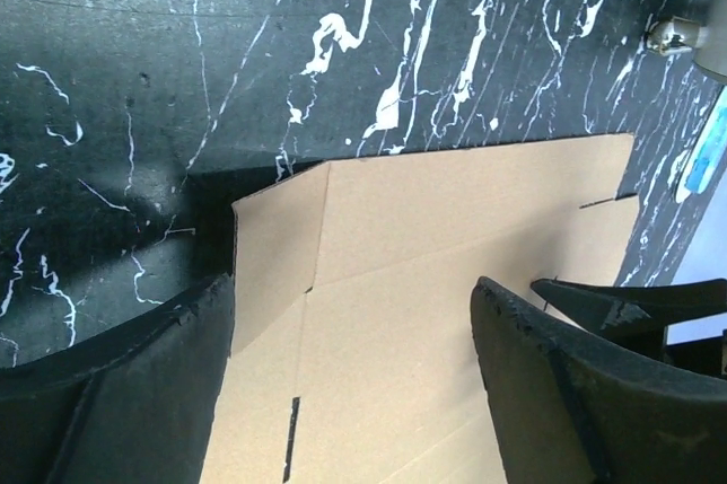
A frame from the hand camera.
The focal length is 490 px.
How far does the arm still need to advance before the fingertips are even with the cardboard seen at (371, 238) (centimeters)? 5.5
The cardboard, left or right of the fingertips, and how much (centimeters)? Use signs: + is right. 0.9
